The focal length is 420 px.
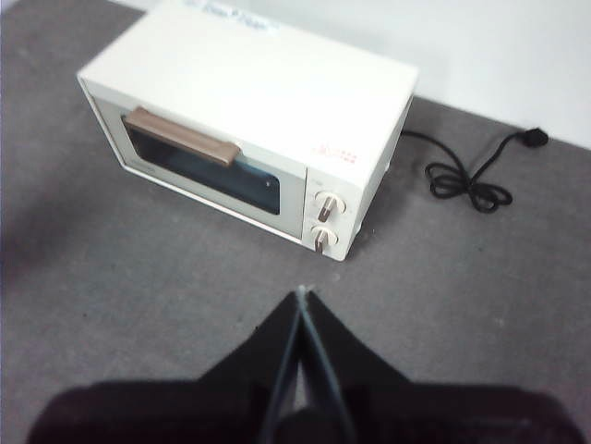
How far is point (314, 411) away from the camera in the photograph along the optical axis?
9.4cm

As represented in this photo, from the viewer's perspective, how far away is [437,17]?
661 mm

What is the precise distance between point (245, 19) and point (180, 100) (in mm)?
168

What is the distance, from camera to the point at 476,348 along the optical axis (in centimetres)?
54.5

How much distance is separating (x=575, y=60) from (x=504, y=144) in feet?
0.525

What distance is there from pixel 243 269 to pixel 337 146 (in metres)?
0.238

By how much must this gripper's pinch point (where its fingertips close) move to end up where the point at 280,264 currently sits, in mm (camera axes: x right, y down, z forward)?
(-32, 36, 460)

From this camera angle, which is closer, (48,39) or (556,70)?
(556,70)

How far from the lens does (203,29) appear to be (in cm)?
54.0

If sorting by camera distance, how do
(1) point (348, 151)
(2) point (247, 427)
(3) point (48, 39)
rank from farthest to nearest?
1. (3) point (48, 39)
2. (1) point (348, 151)
3. (2) point (247, 427)

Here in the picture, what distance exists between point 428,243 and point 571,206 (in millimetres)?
257

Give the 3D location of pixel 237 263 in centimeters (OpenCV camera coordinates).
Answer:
(-9.3, 6.0, 59.1)

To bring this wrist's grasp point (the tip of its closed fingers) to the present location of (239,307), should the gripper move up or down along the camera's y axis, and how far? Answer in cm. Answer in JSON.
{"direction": "down", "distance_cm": 9.0}

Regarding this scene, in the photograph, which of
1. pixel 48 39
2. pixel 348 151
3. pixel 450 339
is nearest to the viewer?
pixel 348 151

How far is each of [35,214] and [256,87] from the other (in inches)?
15.37

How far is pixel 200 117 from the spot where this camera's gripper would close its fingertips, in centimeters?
37.0

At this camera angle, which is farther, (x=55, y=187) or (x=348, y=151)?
(x=55, y=187)

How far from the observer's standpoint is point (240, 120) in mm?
457

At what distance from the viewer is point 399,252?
61.4 cm

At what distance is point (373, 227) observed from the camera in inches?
25.06

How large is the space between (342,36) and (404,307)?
0.493m

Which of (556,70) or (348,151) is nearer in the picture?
(348,151)

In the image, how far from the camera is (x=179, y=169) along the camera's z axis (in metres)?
0.565

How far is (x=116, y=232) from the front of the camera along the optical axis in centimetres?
60.5

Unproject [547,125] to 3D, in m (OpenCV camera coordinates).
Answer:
(0.432, -0.169, 0.741)

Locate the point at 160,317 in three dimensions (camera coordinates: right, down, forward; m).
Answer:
(-0.186, 0.126, 0.544)

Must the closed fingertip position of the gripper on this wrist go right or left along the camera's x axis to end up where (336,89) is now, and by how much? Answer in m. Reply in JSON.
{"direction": "right", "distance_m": 0.040}
